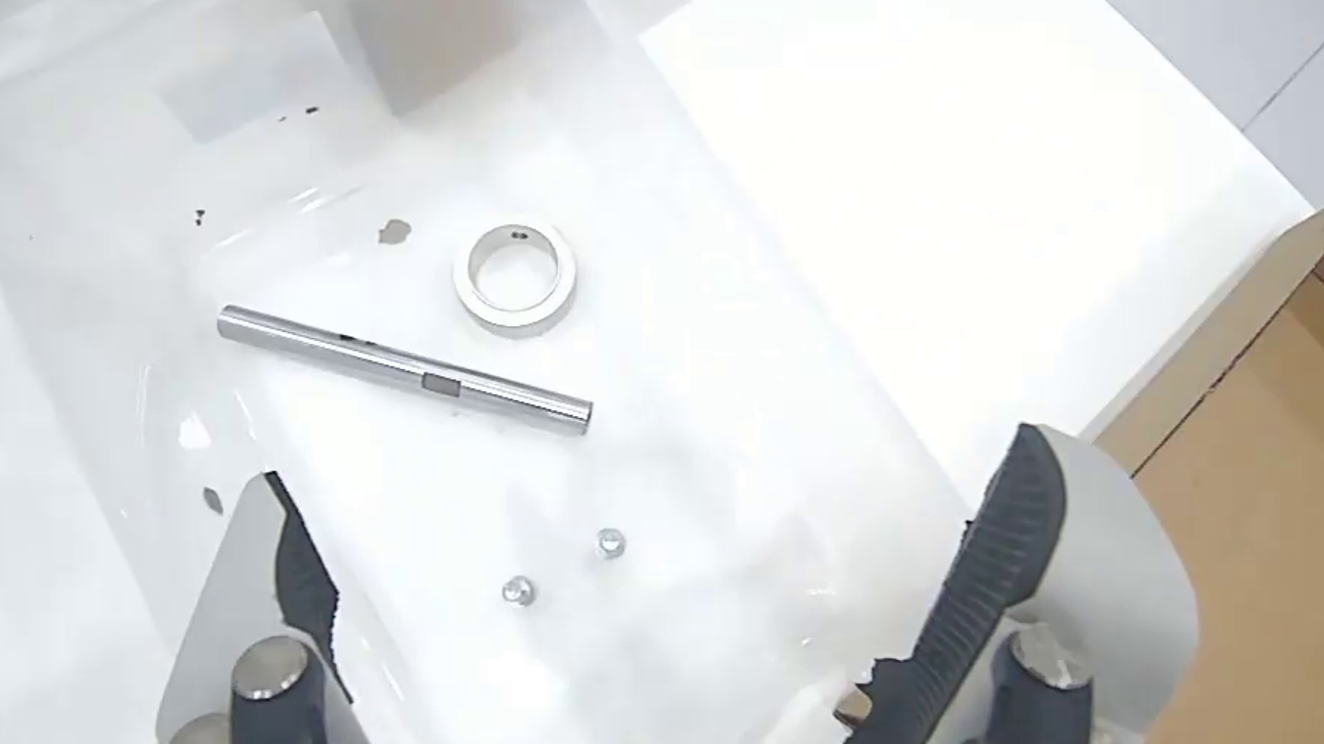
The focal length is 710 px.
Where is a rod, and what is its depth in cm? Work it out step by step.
Position in the image: (406, 365)
Edge pixels: (218, 319), (590, 420)
Size in pixels = √((590 − 218)² + (420 − 319)²) = 385 px
Real size ≈ 15.4 cm
Depth = focal length × real size ÷ size in pixels = 710 × 15.4 ÷ 385 = 28.4 cm
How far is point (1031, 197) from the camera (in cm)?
33.3
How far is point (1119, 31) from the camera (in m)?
0.359
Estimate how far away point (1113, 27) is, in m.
0.359
